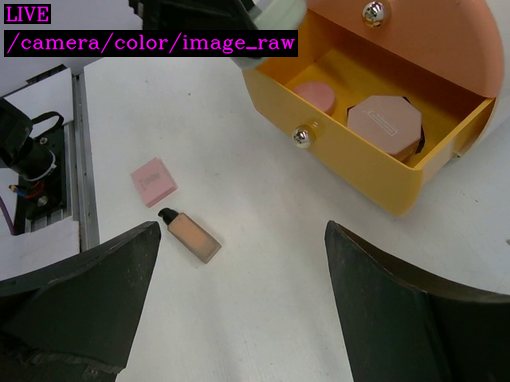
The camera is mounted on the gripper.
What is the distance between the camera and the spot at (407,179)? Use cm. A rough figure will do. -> It's 23 centimeters away.
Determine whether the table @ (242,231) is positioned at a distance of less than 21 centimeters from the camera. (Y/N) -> N
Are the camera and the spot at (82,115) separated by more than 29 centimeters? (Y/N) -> Y
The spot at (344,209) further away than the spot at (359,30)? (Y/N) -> Y
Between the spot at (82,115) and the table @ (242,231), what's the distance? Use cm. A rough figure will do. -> 46 centimeters
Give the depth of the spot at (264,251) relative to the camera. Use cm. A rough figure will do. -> Looks like 40 centimeters.
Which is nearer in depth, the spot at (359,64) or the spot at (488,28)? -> The nearer one is the spot at (488,28).
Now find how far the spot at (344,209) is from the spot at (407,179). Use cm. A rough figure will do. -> Around 17 centimeters.
